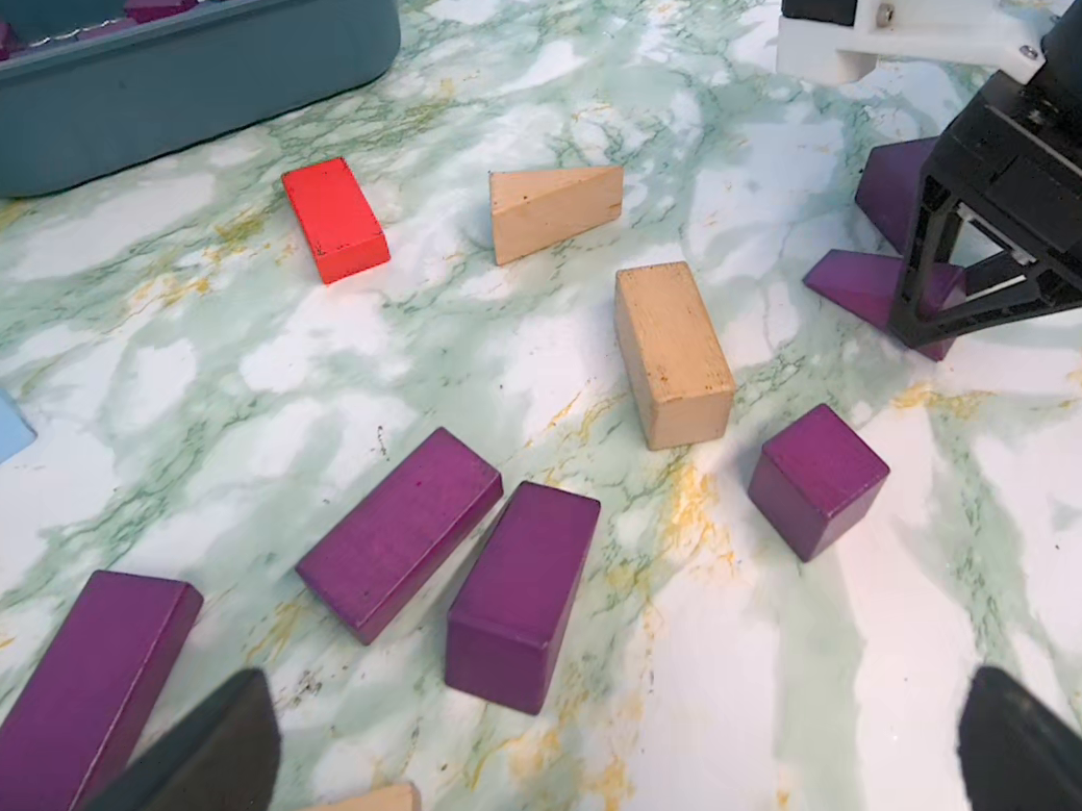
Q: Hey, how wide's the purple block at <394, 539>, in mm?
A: 32 millimetres.
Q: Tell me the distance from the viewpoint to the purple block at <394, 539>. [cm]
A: 21.3 centimetres.
